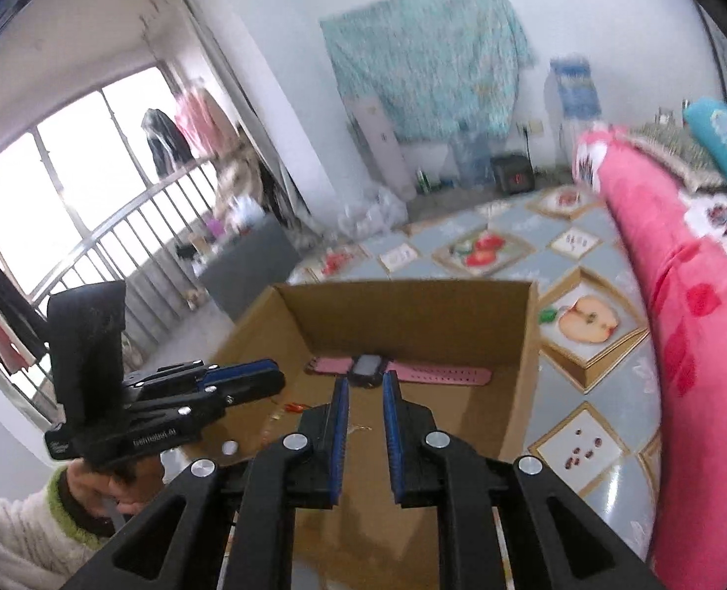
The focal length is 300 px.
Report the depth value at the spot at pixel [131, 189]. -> 1.96 m
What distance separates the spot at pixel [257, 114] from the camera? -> 1.63 m
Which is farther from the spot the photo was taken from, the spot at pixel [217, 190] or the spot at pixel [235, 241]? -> the spot at pixel [217, 190]
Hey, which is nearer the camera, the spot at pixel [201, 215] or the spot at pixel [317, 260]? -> the spot at pixel [317, 260]
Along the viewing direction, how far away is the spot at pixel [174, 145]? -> 1.72 m
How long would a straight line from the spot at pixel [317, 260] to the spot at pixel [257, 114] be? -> 1.57 m
